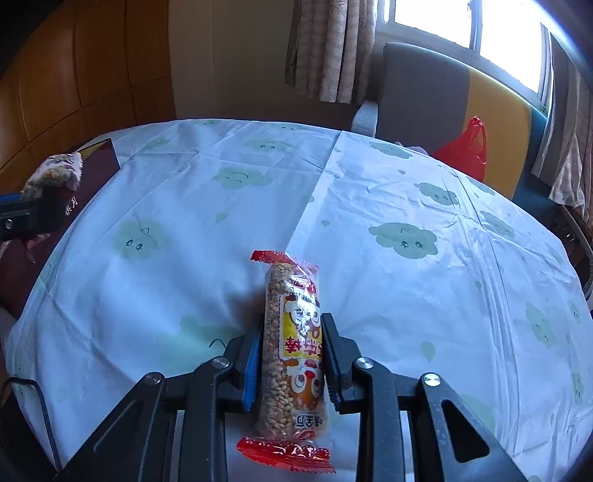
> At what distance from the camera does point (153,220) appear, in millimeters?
around 180 mm
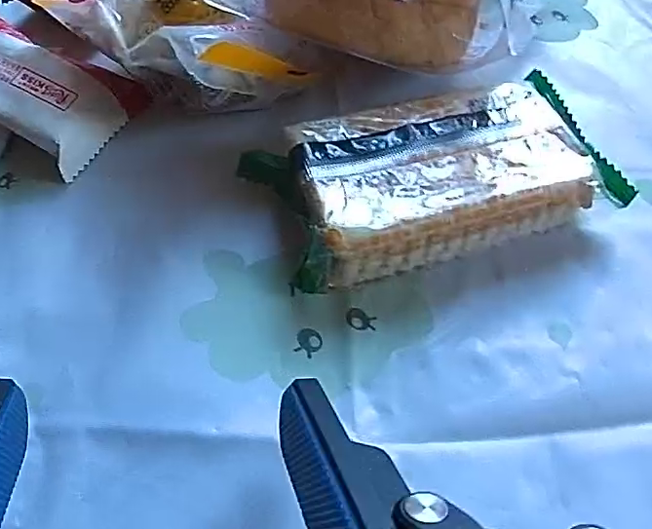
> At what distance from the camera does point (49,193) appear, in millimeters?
around 180 mm
